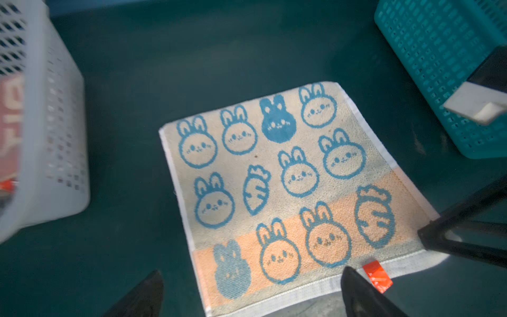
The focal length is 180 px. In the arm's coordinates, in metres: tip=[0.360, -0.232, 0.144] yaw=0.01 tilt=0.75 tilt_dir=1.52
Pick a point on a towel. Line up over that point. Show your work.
Towel: pixel (300, 201)
Where the gripper would land: (243, 240)
Gap right in the picture ≈ 0.074 m
Gap up in the picture ≈ 0.042 m
Picture right, in the arm's axes = (cos(yaw), sin(yaw)) = (cos(0.01), sin(0.01)) = (1.000, 0.010)
Picture up, in the arm's axes = (-sin(yaw), cos(yaw)) = (-0.010, 1.000)
Move = gap right · picture right + gap up · picture up = 0.074 · (1.000, 0.010) + 0.042 · (-0.010, 1.000) = (0.074, 0.043) m
New position = tip + move = (0.360, -0.232) + (0.074, 0.043) = (0.434, -0.189) m
Length of the move = √(0.074² + 0.043²) = 0.086 m
Lined up to begin with (within 0.02 m)? 0.086 ≥ 0.02, so no
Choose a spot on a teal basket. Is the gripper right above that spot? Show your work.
Teal basket: pixel (442, 35)
Where the gripper would land: (243, 240)
Gap right in the picture ≈ 0.253 m
Gap up in the picture ≈ 0.233 m
Picture right, in the arm's axes = (cos(yaw), sin(yaw)) = (cos(0.01), sin(0.01)) = (1.000, 0.010)
Picture up, in the arm's axes = (-sin(yaw), cos(yaw)) = (-0.010, 1.000)
Move = gap right · picture right + gap up · picture up = 0.253 · (1.000, 0.010) + 0.233 · (-0.010, 1.000) = (0.251, 0.236) m
New position = tip + move = (0.360, -0.232) + (0.251, 0.236) = (0.611, 0.004) m
Length of the move = √(0.251² + 0.236²) = 0.345 m
Lined up (within 0.02 m)? 0.345 ≥ 0.02, so no
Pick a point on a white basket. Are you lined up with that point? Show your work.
White basket: pixel (51, 195)
Where the gripper would land: (243, 240)
Gap right in the picture ≈ -0.177 m
Gap up in the picture ≈ 0.044 m
Picture right, in the arm's axes = (cos(yaw), sin(yaw)) = (cos(0.01), sin(0.01)) = (1.000, 0.010)
Picture up, in the arm's axes = (-sin(yaw), cos(yaw)) = (-0.010, 1.000)
Move = gap right · picture right + gap up · picture up = -0.177 · (1.000, 0.010) + 0.044 · (-0.010, 1.000) = (-0.177, 0.042) m
New position = tip + move = (0.360, -0.232) + (-0.177, 0.042) = (0.183, -0.190) m
Length of the move = √((-0.177)² + 0.042²) = 0.182 m
Lined up (within 0.02 m)? 0.182 ≥ 0.02, so no
